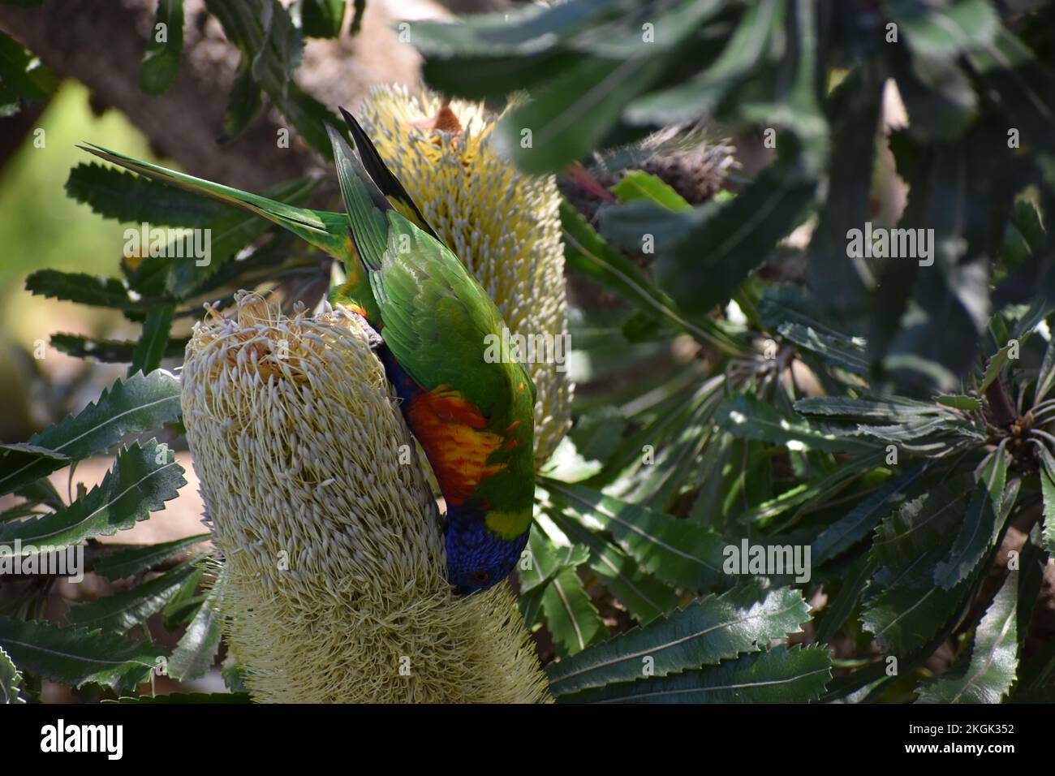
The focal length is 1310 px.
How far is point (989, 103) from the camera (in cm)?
34.3
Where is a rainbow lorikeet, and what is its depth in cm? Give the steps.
Position in the image: (445, 371)
Opposite edges: (348, 113), (513, 565)
Apparent size = sqrt((513 - 348)^2 + (565 - 113)^2) = 481 px
True size: about 18.1 cm
Distance = focal length * true size / apparent size = 1310 * 18.1 / 481 = 49.3 cm
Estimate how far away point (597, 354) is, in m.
0.69
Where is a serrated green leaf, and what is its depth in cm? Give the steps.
Position in the image: (731, 680)
Opposite edges: (560, 699), (830, 670)
Apparent size = sqrt((830 - 560)^2 + (699 - 670)^2) = 272 px
True size: about 10.3 cm
Distance = focal length * true size / apparent size = 1310 * 10.3 / 272 = 49.6 cm
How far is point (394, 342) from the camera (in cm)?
49.6
